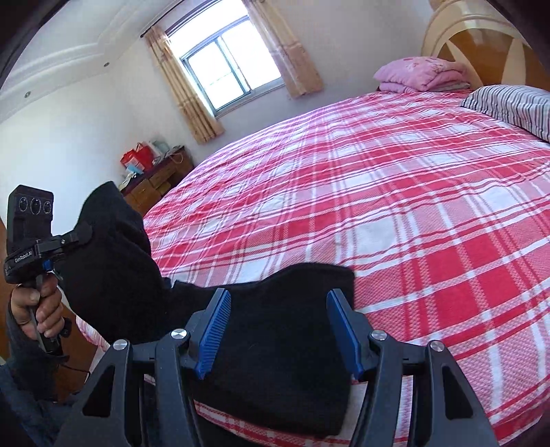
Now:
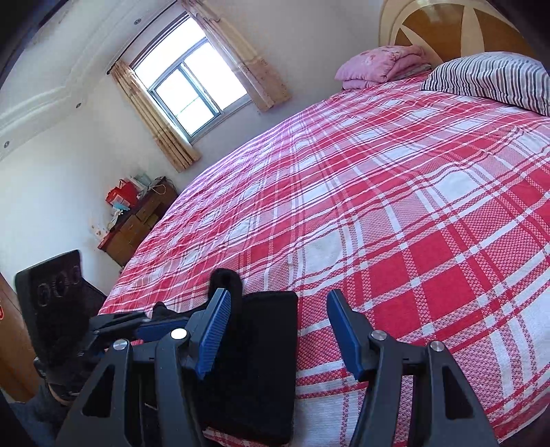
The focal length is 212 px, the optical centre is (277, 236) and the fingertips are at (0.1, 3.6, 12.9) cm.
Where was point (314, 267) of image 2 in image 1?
[366, 249]
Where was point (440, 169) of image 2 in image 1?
[484, 181]
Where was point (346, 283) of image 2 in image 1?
[403, 268]
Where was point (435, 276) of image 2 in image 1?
[487, 271]
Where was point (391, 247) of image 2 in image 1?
[445, 241]
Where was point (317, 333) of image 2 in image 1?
[372, 315]
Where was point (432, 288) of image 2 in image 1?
[486, 281]
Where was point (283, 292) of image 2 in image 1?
[337, 267]
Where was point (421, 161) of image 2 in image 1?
[465, 171]
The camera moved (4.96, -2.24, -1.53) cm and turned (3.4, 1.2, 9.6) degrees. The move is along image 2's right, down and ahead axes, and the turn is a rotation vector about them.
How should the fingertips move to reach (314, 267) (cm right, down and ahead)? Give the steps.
Same point in image 1: (366, 249)
Lens distortion: too large to triangulate
Depth by eye ≈ 21.7 cm
Right of the camera = (x - centre x) × depth / focal length = (314 - 277) × 21.7 / 212 = 3.8 cm
Down from the camera = (y - centre y) × depth / focal length = (267 - 236) × 21.7 / 212 = 3.2 cm
From the fingertips = (right, down, depth) - fingertips = (3.8, 3.2, 21.7) - (0.1, 3.6, 12.9) = (3.7, -0.4, 8.8) cm
Would closing now pinch that exact spot? no
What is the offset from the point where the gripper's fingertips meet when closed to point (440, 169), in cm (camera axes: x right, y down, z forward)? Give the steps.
Same point in image 1: (484, 181)
Lens distortion: too large to triangulate
Depth by eye ≈ 18.7 cm
Right of the camera ≈ 19.4 cm
Down from the camera ≈ -8.0 cm
From the fingertips = (right, down, depth) - fingertips = (19.4, -8.0, 18.7) - (0.1, 3.6, 12.9) = (19.3, -11.6, 5.8) cm
Would closing now pinch that exact spot? no
